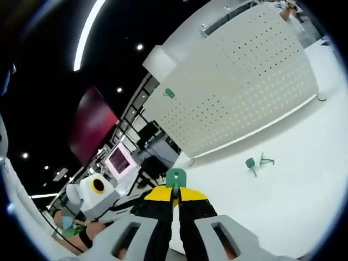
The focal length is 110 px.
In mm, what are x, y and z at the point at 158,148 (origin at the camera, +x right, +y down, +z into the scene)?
(-365, 308, 2473)

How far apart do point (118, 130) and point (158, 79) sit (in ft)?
14.506

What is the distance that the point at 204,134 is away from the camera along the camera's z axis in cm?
47.7

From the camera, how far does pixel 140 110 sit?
453.3 centimetres

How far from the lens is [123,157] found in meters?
0.764

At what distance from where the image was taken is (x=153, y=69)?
2608 mm

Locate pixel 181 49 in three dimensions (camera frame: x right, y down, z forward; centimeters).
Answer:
(13.4, -207.3, 225.1)

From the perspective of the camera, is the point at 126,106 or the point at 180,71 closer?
the point at 180,71

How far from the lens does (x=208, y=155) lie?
50.1cm

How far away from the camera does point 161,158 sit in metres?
2.590

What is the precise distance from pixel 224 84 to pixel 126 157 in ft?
2.430

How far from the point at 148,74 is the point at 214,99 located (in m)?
3.907

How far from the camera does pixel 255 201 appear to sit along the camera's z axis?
179 mm

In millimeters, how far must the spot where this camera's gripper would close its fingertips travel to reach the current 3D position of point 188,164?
459

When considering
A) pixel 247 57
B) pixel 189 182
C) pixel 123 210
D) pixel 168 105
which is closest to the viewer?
pixel 123 210

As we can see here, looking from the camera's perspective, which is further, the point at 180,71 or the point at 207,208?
the point at 180,71

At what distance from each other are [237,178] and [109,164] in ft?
3.044

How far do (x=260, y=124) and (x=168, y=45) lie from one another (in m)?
3.017

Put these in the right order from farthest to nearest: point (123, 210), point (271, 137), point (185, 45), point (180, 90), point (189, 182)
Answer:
point (185, 45) > point (189, 182) > point (180, 90) > point (271, 137) > point (123, 210)

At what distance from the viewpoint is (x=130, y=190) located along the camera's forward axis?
551 mm

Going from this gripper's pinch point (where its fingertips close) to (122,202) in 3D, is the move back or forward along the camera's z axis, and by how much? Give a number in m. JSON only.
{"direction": "forward", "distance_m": 0.022}

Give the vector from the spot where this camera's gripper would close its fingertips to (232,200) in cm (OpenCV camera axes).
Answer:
(13.3, 11.2, 10.5)

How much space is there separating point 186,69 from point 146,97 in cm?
407.5

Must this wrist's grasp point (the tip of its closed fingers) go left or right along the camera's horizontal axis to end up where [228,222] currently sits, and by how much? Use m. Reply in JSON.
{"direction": "right", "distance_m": 0.019}

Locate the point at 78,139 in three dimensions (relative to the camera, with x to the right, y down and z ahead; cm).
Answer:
(-75.0, 3.7, 64.5)

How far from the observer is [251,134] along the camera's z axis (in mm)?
372

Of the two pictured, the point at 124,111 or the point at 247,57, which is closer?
the point at 247,57
